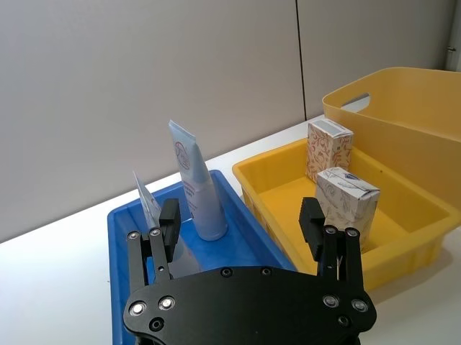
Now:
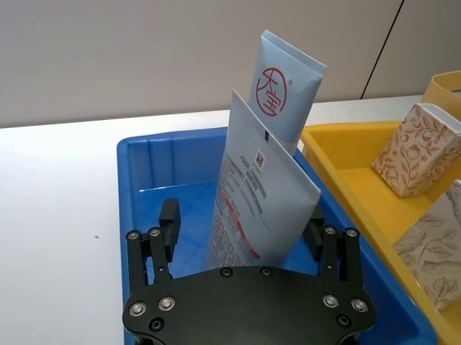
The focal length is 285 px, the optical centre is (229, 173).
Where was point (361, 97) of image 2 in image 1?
[306, 118]
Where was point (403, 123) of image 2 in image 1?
[308, 138]
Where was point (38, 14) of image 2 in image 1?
[46, 146]
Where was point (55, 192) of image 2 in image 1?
[78, 259]
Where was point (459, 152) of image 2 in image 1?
[346, 148]
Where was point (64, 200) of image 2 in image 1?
[85, 263]
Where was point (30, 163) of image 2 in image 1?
[61, 245]
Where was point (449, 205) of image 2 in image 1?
[320, 191]
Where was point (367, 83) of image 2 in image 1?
[304, 105]
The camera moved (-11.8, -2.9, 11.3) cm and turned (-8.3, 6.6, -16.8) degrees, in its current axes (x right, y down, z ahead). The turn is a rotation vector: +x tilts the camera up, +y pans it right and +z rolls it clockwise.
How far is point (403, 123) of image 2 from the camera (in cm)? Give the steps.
In image 1: (308, 138)
Lens distortion: small
With the camera's turn undone = (308, 138) rotated by (8.3, -6.6, 16.8) degrees = (288, 117)
Shift in x = 288 − 403 = -115 px
Pixels from centre = 288 − 229 = 59 px
Depth = (focal length × move right − pixels from centre × move ahead) ÷ shift = (285 × (-11.8) − 59 × 11.3) ÷ (-115) = (-3363 − 666.7) ÷ (-115) = -4029.7 ÷ (-115) = 35.0 cm
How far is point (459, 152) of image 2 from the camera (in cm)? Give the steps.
In image 1: (346, 148)
Lens distortion: small
With the camera's turn undone = (346, 148) rotated by (8.3, -6.6, 16.8) degrees = (319, 138)
Shift in x = 319 − 459 = -140 px
Pixels from centre = 319 − 229 = 90 px
Depth = (focal length × move right − pixels from centre × move ahead) ÷ shift = (285 × (-11.8) − 90 × 11.3) ÷ (-140) = (-3363 − 1017) ÷ (-140) = -4380 ÷ (-140) = 31.3 cm
